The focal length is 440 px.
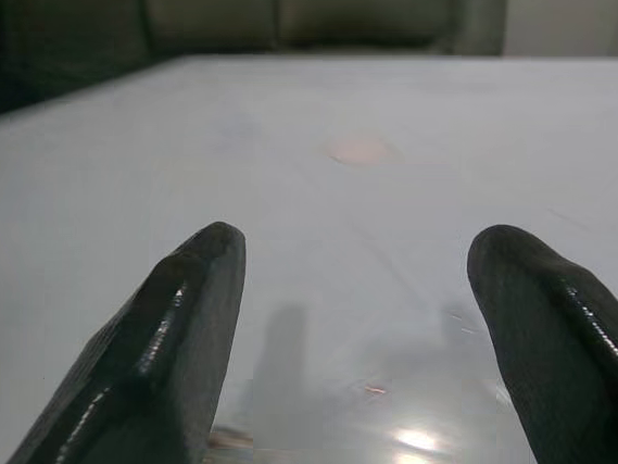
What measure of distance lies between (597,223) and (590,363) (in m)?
0.208

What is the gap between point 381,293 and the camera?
190mm

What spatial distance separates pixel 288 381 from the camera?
6.05 inches

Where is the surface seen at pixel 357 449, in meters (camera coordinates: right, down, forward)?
(0.014, 0.064, 0.131)

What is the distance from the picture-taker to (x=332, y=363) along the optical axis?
0.159 m

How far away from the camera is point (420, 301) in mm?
184

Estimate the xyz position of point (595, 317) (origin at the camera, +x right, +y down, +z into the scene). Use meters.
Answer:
(0.042, 0.013, 0.063)

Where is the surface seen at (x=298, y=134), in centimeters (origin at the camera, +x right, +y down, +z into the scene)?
(-1.0, -8.6, 38.4)

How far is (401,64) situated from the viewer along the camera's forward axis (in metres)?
0.662

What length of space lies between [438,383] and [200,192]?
0.197m

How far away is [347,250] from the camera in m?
0.221

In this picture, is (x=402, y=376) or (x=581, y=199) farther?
(x=581, y=199)

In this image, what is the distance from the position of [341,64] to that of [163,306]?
0.668 meters

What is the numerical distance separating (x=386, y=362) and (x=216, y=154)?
241mm

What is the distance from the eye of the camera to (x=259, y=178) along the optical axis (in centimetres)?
30.5

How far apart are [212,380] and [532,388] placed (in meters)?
0.055

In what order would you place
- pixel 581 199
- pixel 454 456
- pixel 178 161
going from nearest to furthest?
pixel 454 456, pixel 581 199, pixel 178 161

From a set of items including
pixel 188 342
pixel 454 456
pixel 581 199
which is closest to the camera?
pixel 188 342

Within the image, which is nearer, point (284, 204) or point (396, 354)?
point (396, 354)

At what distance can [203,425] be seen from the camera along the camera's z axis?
0.074 m

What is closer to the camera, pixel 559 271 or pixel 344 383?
pixel 559 271

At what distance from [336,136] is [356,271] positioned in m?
0.195

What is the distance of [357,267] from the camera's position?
20.8cm
